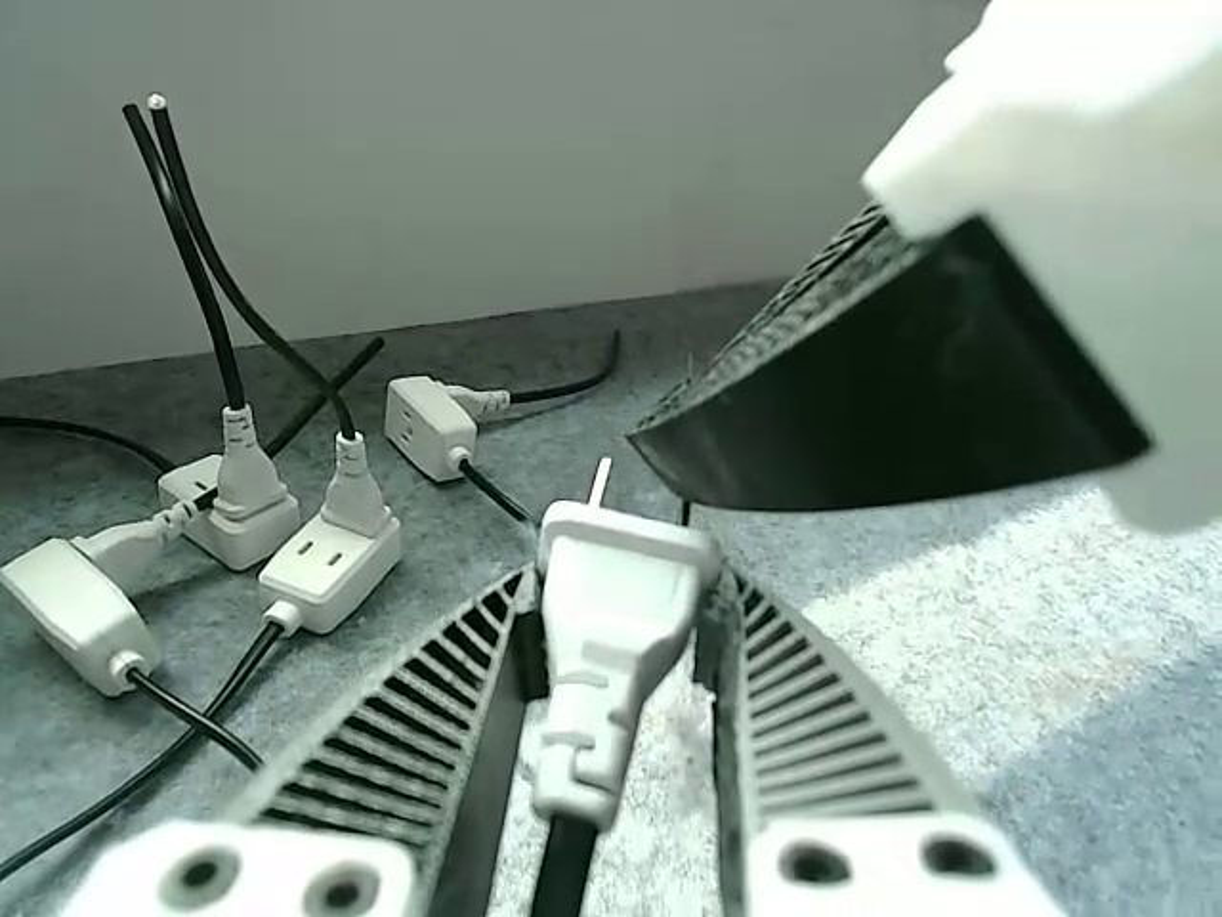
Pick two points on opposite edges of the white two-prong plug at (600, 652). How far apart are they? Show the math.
Real size ≈ 4.2 cm
Edge pixels: (554, 814), (639, 518)
Size in the image = √((639 − 554)² + (814 − 518)²) = 308 px
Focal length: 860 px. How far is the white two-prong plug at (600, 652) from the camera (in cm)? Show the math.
Distance from the camera = focal length × real size ÷ size in the image = 860 × 4.2 ÷ 308 = 11.7 cm
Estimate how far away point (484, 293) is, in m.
0.499
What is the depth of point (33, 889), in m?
0.217
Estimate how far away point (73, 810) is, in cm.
23.8
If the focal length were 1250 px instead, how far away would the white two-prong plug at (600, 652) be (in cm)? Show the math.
Distance from the camera = focal length × real size ÷ size in the image = 1250 × 4.2 ÷ 308 = 17.0 cm
